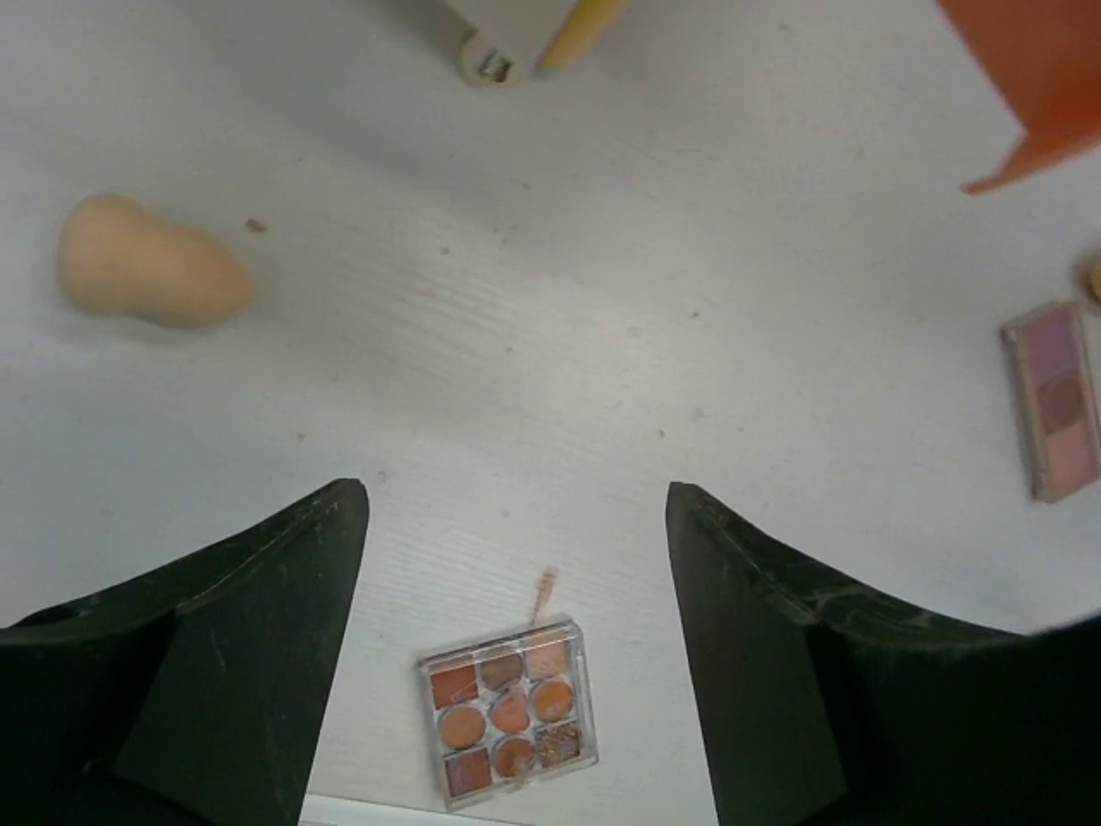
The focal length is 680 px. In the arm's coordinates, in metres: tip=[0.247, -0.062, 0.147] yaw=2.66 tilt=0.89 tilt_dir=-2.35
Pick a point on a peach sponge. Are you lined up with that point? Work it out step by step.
Peach sponge: pixel (153, 281)
Going straight down, the gripper lands at: (414, 444)
Error right in the picture ≈ -0.088 m
Error up in the picture ≈ 0.057 m
Picture right, in the arm's axes = (cos(yaw), sin(yaw)) = (cos(2.66), sin(2.66)) = (-0.886, 0.463)
Picture up, in the arm's axes = (-sin(yaw), cos(yaw)) = (-0.463, -0.886)
Move = error right · picture right + error up · picture up = -0.088 · (-0.886, 0.463) + 0.057 · (-0.463, -0.886) = (0.052, -0.091) m
Goal = tip + move = (0.247, -0.062) + (0.052, -0.091) = (0.299, -0.153) m
Distance to move = √(0.052² + (-0.091)²) = 0.105 m
Lined up (within 0.02 m)? 0.105 ≥ 0.02, so no
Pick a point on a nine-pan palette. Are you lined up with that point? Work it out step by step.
Nine-pan palette: pixel (511, 711)
Going straight down, the gripper lands at: (414, 444)
Error right in the picture ≈ 0.041 m
Error up in the picture ≈ -0.118 m
Picture right, in the arm's axes = (cos(yaw), sin(yaw)) = (cos(2.66), sin(2.66)) = (-0.886, 0.463)
Picture up, in the arm's axes = (-sin(yaw), cos(yaw)) = (-0.463, -0.886)
Move = error right · picture right + error up · picture up = 0.041 · (-0.886, 0.463) + (-0.118) · (-0.463, -0.886) = (0.018, 0.124) m
Goal = tip + move = (0.247, -0.062) + (0.018, 0.124) = (0.265, 0.062) m
Distance to move = √(0.018² + 0.124²) = 0.125 m
Lined up (within 0.02 m)? 0.125 ≥ 0.02, so no
